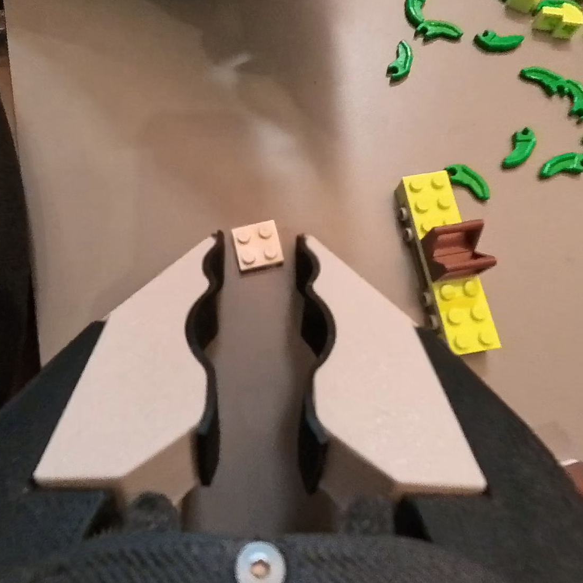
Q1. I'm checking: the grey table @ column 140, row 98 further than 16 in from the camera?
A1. no

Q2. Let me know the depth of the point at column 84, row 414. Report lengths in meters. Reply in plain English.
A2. From where the picture was taken, the point at column 84, row 414 is about 0.071 m away.

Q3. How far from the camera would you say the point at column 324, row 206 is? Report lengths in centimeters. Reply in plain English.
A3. The point at column 324, row 206 is at a depth of 16.1 cm.

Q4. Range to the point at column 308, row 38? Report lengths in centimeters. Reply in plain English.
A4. The point at column 308, row 38 has a depth from the camera of 17.8 cm.

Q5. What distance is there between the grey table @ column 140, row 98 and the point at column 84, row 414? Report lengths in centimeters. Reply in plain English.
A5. The distance from the grey table @ column 140, row 98 to the point at column 84, row 414 is 14.3 cm.

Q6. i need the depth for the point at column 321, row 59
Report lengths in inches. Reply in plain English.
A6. The camera sees the point at column 321, row 59 at a depth of 6.9 in.

